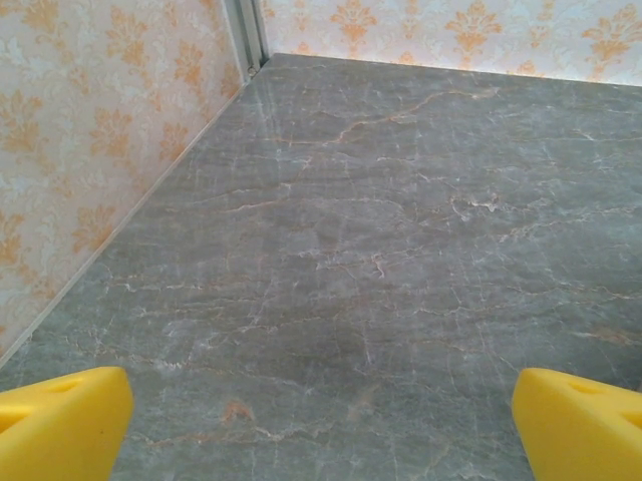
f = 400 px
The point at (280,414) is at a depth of 23.5 cm.
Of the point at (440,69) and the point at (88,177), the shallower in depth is the point at (88,177).
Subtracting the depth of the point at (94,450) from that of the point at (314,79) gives 39.9 cm.
